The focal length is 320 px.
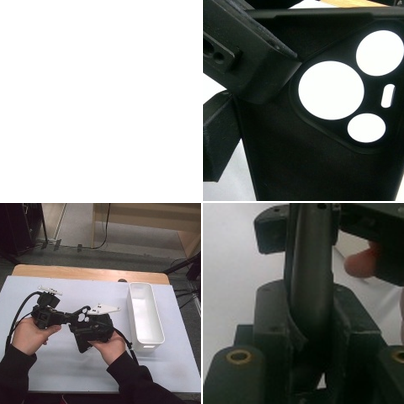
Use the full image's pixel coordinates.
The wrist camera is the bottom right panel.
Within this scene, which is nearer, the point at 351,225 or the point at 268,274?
the point at 351,225

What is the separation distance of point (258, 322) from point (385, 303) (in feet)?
0.99

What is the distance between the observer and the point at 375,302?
1.188 feet

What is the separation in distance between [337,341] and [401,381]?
0.02m

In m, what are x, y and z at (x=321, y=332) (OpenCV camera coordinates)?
(0.005, 0.008, 0.091)

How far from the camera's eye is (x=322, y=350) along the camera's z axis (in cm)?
9.2

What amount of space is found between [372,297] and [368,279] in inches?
0.79

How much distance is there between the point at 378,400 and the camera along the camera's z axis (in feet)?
0.25

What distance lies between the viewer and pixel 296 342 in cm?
9.1

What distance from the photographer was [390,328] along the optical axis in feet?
1.17

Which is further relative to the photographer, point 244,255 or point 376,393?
point 244,255

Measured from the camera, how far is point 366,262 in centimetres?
16.7

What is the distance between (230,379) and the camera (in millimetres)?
64

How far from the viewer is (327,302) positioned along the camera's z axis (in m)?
0.09

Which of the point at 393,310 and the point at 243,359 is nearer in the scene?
the point at 243,359

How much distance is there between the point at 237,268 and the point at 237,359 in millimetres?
227

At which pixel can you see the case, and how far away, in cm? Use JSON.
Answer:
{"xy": [310, 261], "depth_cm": 9.7}

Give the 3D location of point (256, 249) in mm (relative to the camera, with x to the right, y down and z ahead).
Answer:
(-47, -53, 311)
